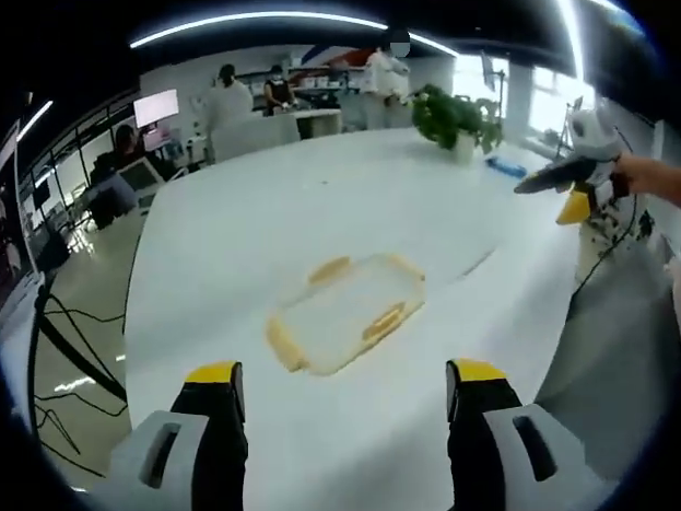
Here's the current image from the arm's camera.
How far away from the viewer does point (340, 381) sit?
206 millimetres.
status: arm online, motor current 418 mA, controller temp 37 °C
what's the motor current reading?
418 mA
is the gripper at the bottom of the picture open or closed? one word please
open
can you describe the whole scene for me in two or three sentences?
a wide fisheye view looks across a big white table in a busy office or lab, with a clear, flat item with yellowish-tan edges lying in the middle. a leafy green plant and something blue sit toward the far right, near a hand holding a grey, black and yellow gripper. a few people are in the background, along with screens, shelves and bright strip lights.
